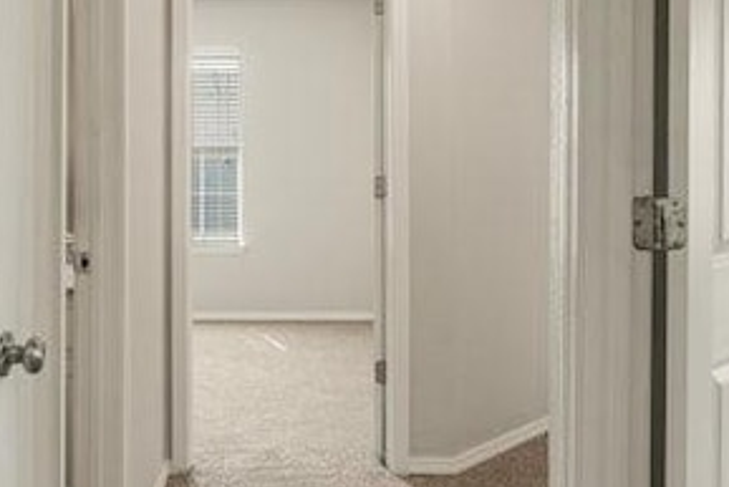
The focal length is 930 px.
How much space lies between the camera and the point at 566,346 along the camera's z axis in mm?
1709

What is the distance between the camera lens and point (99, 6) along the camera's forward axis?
7.78ft

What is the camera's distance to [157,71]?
126 inches

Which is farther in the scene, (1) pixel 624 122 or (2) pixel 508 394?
(2) pixel 508 394

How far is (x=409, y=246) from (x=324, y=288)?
12.7ft

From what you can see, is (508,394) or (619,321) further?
(508,394)

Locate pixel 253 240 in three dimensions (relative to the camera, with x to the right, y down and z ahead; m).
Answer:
(-0.89, -0.03, 7.34)

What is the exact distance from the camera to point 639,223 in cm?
167

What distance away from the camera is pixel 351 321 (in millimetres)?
7325

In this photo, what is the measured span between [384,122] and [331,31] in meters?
3.74

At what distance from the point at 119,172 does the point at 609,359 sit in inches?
53.5

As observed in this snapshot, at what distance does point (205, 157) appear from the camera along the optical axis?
730cm

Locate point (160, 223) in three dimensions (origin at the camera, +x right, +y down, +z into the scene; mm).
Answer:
(-729, -73, 3260)

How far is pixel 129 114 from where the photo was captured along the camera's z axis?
2550 mm

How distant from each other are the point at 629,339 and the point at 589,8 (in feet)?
1.90

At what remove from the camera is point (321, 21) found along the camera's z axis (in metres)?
7.18

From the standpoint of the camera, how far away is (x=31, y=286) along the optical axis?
1436 mm

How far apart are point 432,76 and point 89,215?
161 cm

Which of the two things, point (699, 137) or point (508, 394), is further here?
point (508, 394)

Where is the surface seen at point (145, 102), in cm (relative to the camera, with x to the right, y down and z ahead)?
(-71, -46, 294)

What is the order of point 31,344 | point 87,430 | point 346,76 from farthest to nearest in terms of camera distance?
point 346,76 > point 87,430 > point 31,344

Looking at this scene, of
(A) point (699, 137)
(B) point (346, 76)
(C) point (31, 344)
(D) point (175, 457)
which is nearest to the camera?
(C) point (31, 344)

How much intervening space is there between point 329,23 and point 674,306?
5885mm
